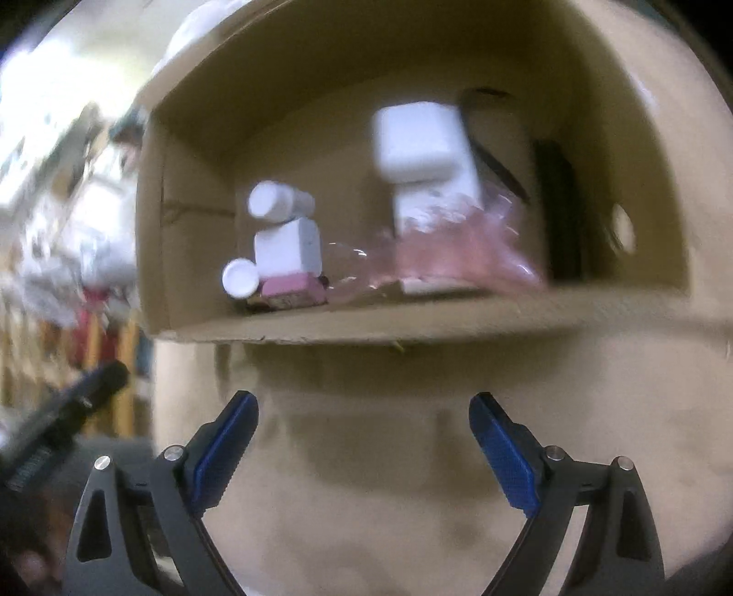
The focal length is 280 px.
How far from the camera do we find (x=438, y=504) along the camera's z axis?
115mm

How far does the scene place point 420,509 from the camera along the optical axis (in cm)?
11.8

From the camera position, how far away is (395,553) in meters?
0.11

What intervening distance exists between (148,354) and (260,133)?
148.6cm

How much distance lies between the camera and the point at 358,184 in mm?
162

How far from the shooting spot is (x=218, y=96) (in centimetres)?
13.8

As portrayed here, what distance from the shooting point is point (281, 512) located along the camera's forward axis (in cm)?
14.8

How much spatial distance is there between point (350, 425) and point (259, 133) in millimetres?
234

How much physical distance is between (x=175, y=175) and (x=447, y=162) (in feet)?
0.64

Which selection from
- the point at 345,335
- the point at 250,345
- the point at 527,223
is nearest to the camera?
the point at 345,335

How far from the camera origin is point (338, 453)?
0.475ft

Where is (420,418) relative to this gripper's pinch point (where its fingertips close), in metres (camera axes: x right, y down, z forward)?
(0.027, 0.014, 0.003)

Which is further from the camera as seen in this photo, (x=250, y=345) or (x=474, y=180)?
(x=250, y=345)

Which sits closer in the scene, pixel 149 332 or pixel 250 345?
pixel 149 332

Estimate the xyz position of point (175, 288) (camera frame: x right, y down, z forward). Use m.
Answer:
(-0.136, -0.021, 0.169)

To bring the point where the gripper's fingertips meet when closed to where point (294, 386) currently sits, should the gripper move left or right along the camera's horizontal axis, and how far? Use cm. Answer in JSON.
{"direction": "left", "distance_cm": 4.5}

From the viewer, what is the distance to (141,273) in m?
0.14

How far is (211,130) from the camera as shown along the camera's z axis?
0.18 metres

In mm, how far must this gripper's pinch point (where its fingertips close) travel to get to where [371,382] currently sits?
19

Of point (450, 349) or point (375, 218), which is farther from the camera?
point (375, 218)

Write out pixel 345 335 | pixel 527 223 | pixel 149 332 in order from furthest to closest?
pixel 149 332 → pixel 527 223 → pixel 345 335

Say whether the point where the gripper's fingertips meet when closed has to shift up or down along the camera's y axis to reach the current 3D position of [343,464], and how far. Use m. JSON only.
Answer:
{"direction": "down", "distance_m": 0.045}

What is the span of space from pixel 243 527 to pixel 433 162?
268 mm

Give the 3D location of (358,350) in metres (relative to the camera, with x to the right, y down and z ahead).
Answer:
(-0.003, 0.018, 0.155)

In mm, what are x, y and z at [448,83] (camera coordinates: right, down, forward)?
(53, -150, 127)

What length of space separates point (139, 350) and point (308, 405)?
1496mm

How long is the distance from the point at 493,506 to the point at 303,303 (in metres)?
0.15
